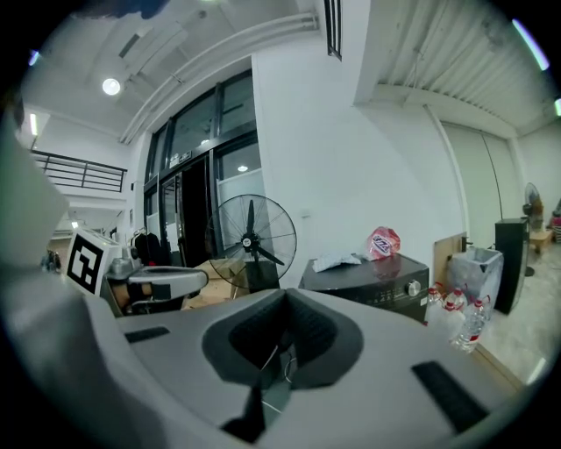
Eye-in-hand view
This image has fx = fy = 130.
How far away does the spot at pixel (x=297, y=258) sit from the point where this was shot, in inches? Approx. 51.5 inches
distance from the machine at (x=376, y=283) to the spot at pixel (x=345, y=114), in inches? Approx. 66.0 inches
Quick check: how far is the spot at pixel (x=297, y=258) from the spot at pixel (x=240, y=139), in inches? Approx. 75.8 inches
